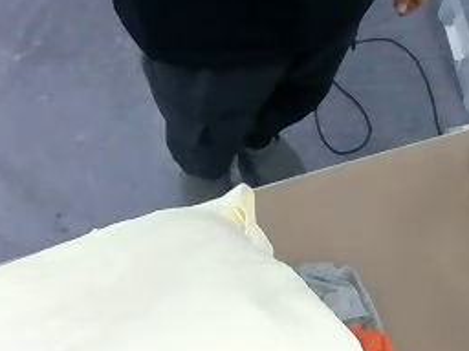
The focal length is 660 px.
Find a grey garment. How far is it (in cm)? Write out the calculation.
Pixel: (359, 306)
Edge pixels: (316, 264), (381, 328)
Span in the image = √((381 − 316)² + (328 − 264)²) = 91 px
True span ≈ 9.3 cm
Distance from the camera = focal length × true span / span in the image = 660 × 9.3 / 91 = 67.5 cm
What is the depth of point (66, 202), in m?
1.53
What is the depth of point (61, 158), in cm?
155.4
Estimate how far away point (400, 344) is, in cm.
65.5
